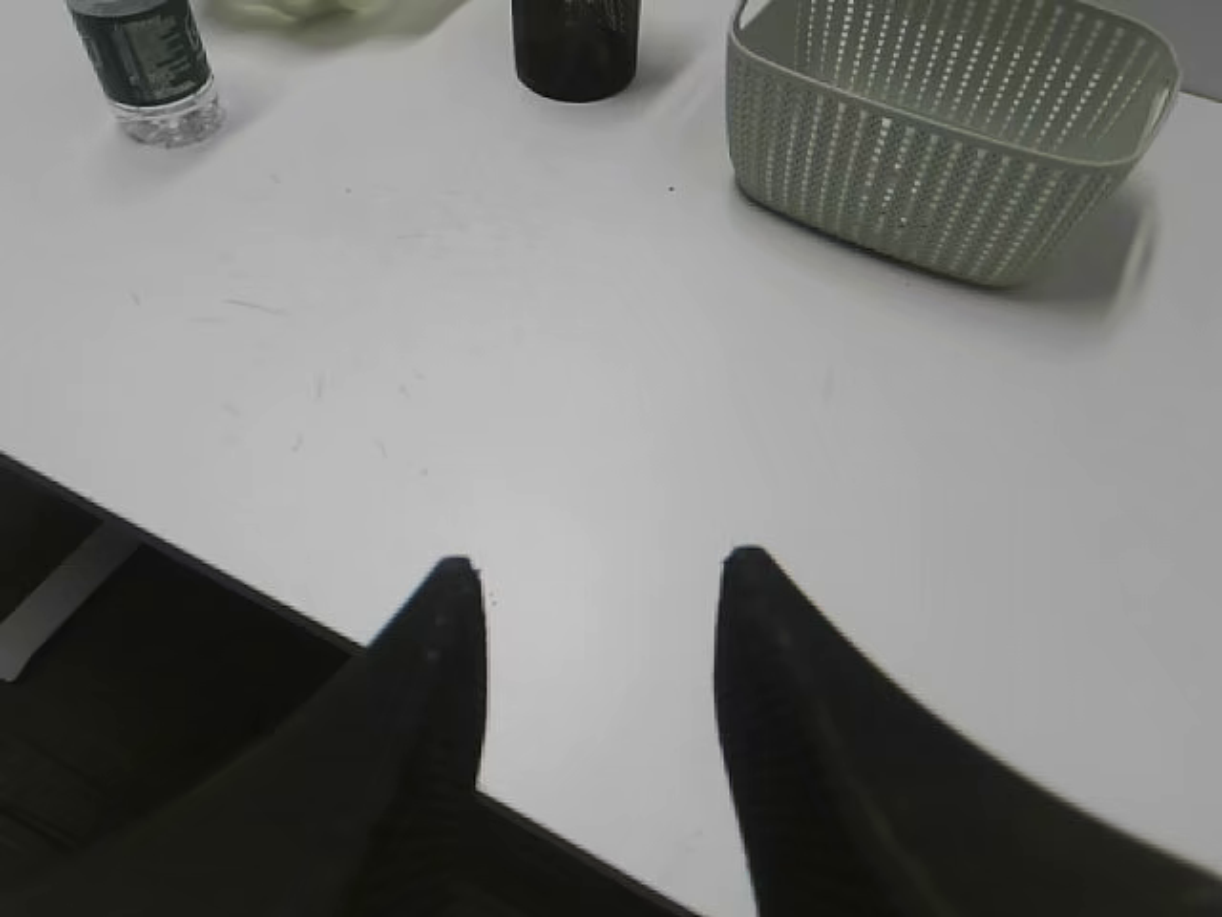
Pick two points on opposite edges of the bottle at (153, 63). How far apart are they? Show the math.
True size ~ 5.5 cm
Opposite edges: (101, 81), (203, 48)
Size in pixels = sqrt((203 - 101)**2 + (81 - 48)**2) = 107 px
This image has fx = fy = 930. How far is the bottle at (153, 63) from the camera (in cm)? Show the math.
Depth = focal length * true size / size in pixels = 930 * 5.5 / 107 = 47.8 cm
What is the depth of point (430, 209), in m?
0.51
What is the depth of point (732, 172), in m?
0.54
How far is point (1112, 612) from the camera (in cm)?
37.4
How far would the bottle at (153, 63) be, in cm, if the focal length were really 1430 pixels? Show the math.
Depth = focal length * true size / size in pixels = 1430 * 5.5 / 107 = 73.5 cm
